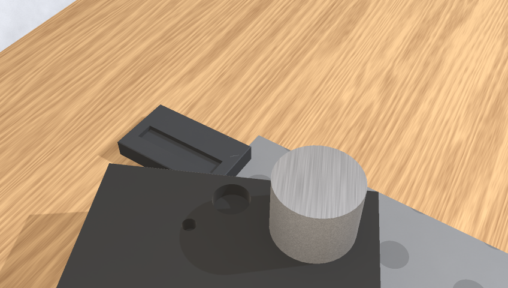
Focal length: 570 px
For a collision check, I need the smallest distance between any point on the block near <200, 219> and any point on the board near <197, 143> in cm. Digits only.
1.2

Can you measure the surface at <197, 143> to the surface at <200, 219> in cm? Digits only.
8.5

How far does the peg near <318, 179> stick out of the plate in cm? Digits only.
3.4

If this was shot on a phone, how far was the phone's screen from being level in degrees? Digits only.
44

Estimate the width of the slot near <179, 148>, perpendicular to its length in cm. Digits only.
1.1

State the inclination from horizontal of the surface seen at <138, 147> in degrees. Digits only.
0

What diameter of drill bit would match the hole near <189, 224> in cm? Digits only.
0.7

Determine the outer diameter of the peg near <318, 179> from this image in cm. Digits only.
4.2

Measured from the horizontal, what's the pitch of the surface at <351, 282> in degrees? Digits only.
0

